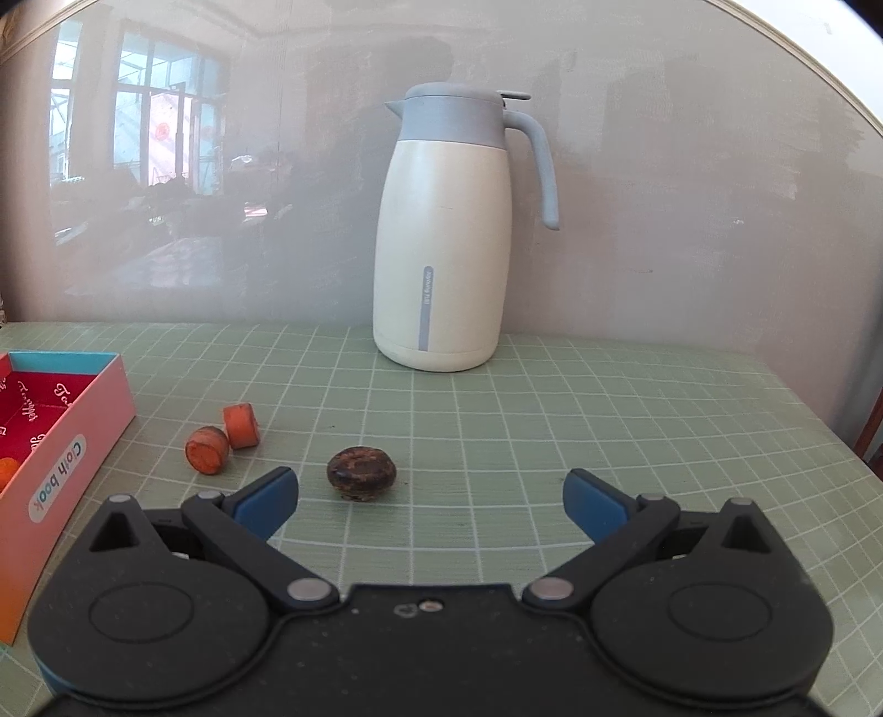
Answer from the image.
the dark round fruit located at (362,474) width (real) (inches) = 1.5
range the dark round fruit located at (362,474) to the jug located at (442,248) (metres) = 0.203
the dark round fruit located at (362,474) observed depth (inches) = 8.9
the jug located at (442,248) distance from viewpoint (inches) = 13.2
